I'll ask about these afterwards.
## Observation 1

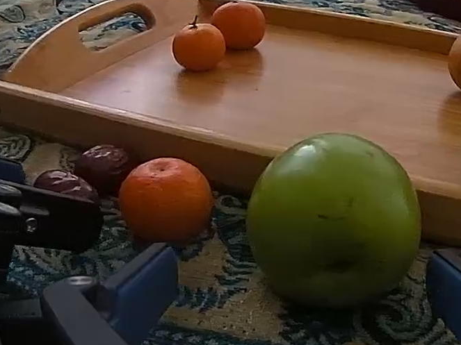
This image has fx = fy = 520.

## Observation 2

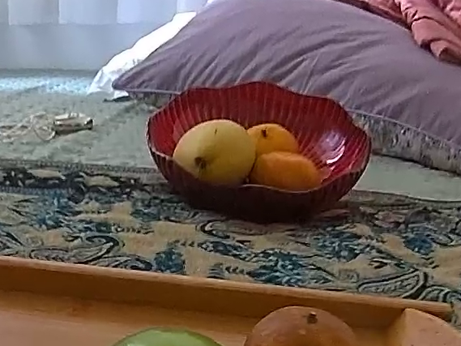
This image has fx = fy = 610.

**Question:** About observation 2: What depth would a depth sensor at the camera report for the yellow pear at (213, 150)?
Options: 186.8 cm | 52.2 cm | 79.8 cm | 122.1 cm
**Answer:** 52.2 cm

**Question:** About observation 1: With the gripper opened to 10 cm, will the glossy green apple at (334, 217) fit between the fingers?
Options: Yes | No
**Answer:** Yes

